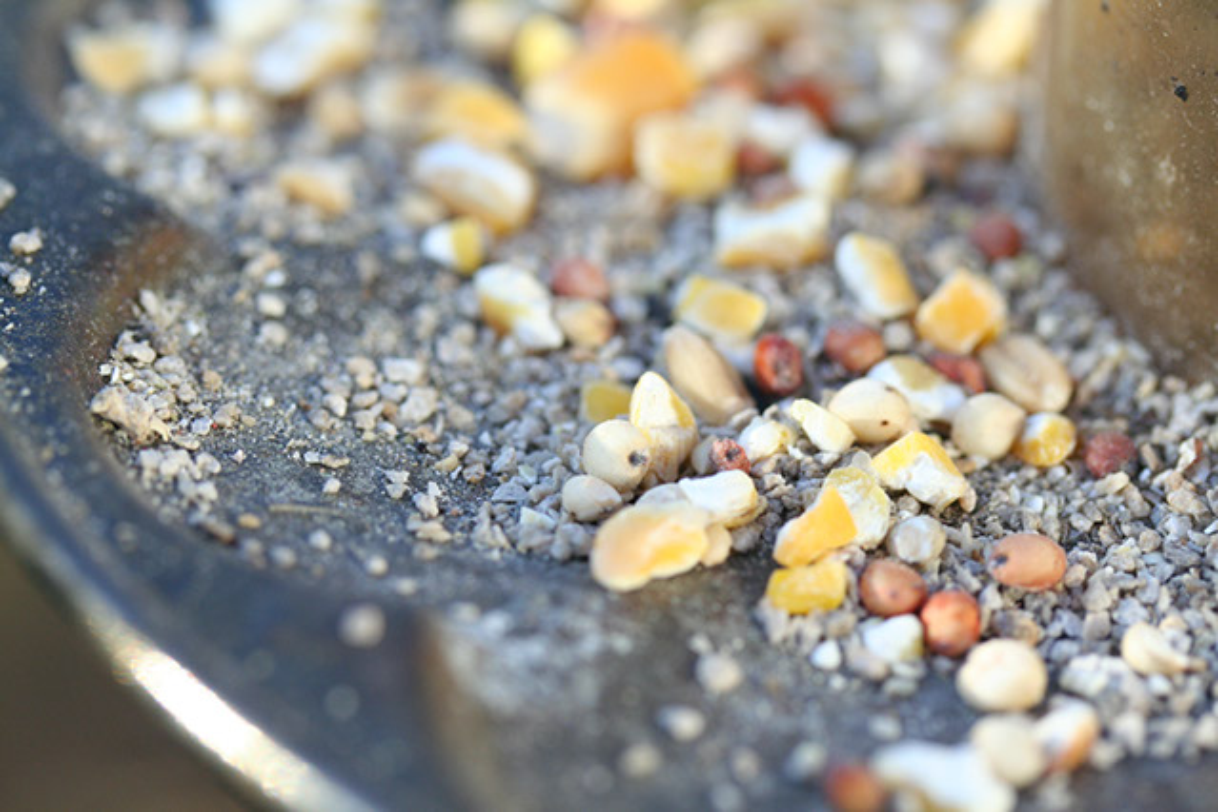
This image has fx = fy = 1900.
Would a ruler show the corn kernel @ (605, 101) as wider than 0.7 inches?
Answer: no
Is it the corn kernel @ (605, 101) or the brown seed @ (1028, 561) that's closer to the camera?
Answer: the brown seed
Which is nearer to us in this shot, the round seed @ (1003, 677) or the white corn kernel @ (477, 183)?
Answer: the round seed
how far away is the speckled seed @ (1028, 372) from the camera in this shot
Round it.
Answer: 4 inches
